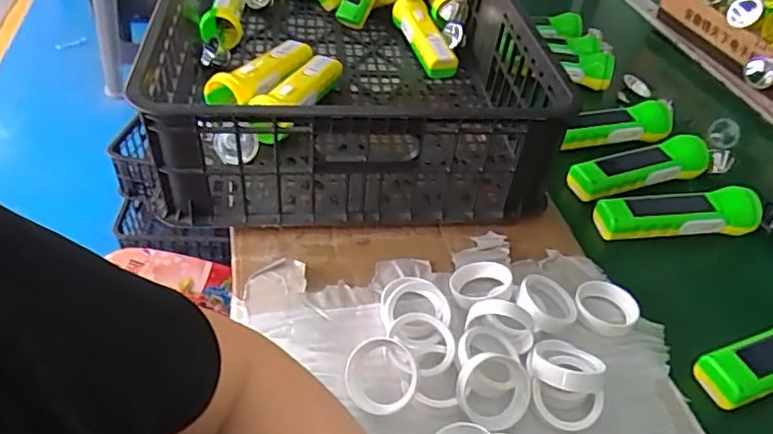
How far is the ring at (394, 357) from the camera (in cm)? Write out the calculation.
Edge pixels: (380, 336), (380, 415)
Actual size ≈ 5.8 cm
Size in the image = 415 − 336 = 79 px
Focal length ≈ 580 px
Depth = focal length × actual size ÷ size in the image = 580 × 5.8 ÷ 79 = 42.6 cm
